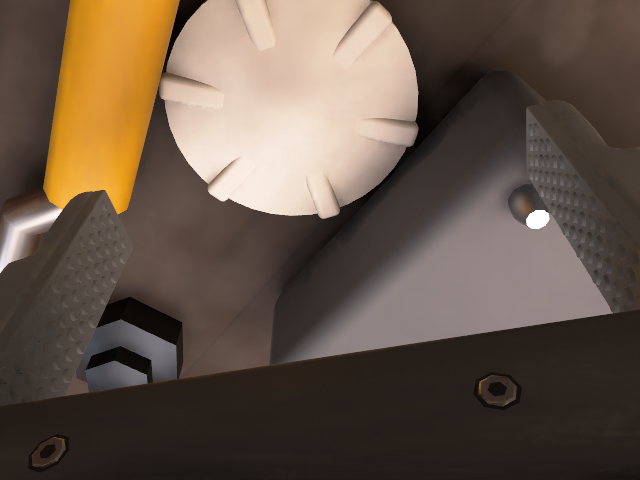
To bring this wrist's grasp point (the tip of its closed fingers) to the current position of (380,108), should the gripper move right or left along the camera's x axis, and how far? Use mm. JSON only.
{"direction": "right", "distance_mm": 20}

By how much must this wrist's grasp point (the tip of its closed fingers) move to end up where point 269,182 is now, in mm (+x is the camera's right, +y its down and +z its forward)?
(-16, -4, 39)

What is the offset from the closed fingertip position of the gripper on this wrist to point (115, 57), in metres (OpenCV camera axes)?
(-0.054, -0.034, 0.002)

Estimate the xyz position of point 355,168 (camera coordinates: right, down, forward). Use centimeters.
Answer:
(1.2, -2.4, 18.9)

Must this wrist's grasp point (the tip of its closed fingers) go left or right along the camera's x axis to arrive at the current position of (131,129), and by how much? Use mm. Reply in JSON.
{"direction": "left", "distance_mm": 55}

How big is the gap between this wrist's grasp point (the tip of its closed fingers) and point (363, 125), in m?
0.04

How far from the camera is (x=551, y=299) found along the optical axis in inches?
6.94

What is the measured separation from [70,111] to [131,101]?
0.059ft

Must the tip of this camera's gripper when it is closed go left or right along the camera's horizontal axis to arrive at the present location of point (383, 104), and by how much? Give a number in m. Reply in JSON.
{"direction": "right", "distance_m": 0.021}

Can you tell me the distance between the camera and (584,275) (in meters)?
0.17

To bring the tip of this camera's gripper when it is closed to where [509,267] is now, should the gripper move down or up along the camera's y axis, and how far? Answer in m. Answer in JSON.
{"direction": "down", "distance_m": 0.024}

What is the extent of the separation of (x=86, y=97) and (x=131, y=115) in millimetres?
13

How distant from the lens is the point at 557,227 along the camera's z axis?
16.1 centimetres

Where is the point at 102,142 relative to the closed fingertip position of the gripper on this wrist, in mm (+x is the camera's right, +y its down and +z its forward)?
(-63, -13, 17)

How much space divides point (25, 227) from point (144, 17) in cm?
8.5

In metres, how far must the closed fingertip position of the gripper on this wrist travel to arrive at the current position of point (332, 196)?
0.04

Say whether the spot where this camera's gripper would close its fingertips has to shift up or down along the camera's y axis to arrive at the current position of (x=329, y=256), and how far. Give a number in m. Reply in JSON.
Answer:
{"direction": "down", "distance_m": 0.022}

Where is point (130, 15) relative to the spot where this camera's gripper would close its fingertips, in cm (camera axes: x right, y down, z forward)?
(-4.8, -4.3, -0.4)

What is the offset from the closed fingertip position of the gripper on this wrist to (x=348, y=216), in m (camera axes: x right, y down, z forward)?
(0.013, 0.007, 0.065)

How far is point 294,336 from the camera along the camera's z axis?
0.651 ft
